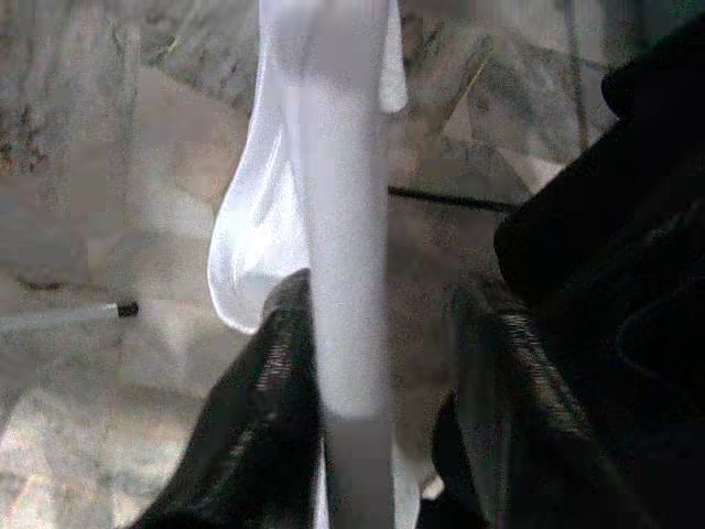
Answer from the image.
Q1. Farther one, pixel x=148, y=465 or pixel x=127, y=228?
A1. It would be pixel x=127, y=228.

Q2. How far into the scene is pixel x=532, y=176, counting from the camera (centimeters)?
A2. Looks like 86.4 cm.

Q3. What's the distance from my viewpoint to pixel x=184, y=225 (centimeters)?
A3. It's about 81.1 cm away.

Q4. Estimate the camera's range to pixel x=523, y=184. Use centimeters.
A4. That's 86.1 cm.

Q5. What depth would a depth sensor at the camera report for pixel x=424, y=282 (centimeters)?
A5. It's 83.0 cm away.

Q6. i need the depth for pixel x=104, y=143
Use centimeters.
A6. It's about 85.0 cm away.

